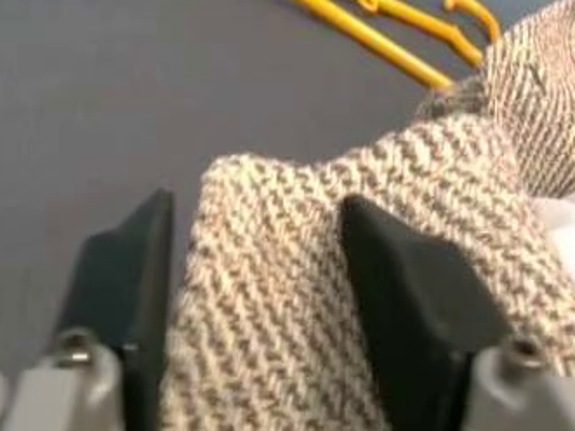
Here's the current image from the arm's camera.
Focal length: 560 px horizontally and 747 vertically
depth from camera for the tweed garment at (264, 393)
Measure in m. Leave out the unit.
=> 0.133
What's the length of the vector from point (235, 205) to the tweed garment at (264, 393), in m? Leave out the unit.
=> 0.048
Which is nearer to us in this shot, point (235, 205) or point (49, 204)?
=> point (235, 205)
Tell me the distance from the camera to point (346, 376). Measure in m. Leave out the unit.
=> 0.136
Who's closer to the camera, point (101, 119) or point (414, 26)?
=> point (101, 119)
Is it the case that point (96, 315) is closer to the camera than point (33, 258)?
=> yes
